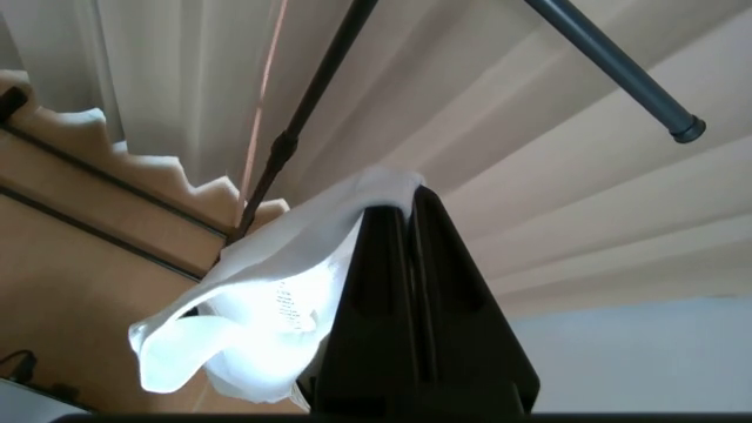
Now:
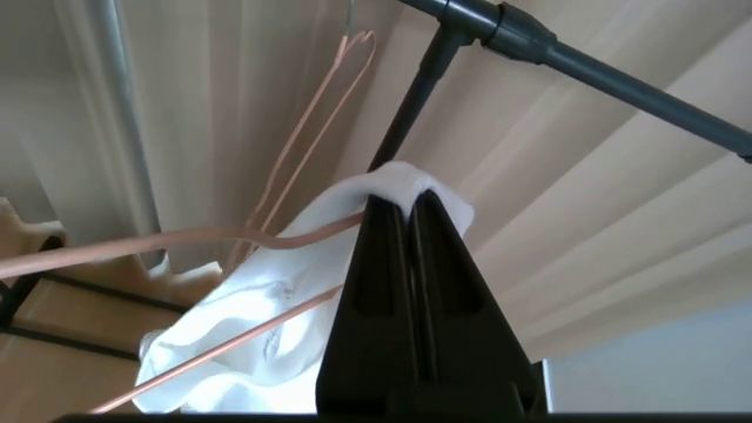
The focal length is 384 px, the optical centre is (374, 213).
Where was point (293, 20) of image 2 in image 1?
out of view
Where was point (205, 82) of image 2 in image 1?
out of view
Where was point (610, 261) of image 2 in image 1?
[557, 234]
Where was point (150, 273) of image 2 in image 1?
[114, 147]
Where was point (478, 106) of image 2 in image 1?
[460, 39]
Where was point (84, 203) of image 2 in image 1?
[47, 58]
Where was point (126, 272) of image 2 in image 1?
[91, 141]
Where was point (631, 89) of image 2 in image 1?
[578, 26]
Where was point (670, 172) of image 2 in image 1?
[631, 154]
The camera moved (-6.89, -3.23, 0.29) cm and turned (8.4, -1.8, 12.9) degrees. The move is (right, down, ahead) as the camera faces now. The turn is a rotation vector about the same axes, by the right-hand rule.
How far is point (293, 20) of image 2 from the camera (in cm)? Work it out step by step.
Same point in image 1: out of view, so can't triangulate
Depth ≈ 54.3 cm
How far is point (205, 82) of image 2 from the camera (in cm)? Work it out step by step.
Same point in image 1: out of view, so can't triangulate
Depth ≈ 66.3 cm
